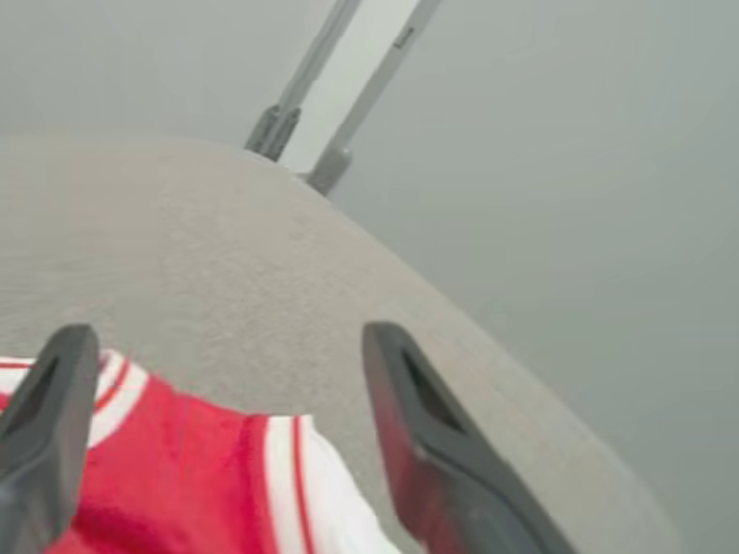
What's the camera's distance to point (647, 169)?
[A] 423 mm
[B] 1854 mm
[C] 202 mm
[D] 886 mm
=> [D]
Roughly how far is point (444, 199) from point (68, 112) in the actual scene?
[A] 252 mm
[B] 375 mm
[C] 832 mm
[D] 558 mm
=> [D]
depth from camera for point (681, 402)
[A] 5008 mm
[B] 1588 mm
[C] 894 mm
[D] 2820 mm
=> [C]
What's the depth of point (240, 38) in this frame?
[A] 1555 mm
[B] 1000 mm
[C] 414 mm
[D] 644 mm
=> [B]
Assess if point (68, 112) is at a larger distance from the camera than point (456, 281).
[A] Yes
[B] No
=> [B]
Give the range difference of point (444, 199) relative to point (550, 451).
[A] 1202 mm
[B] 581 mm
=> [B]
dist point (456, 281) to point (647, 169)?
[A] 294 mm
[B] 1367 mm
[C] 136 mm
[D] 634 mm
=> [A]
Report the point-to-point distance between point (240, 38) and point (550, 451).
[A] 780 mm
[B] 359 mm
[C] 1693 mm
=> [A]
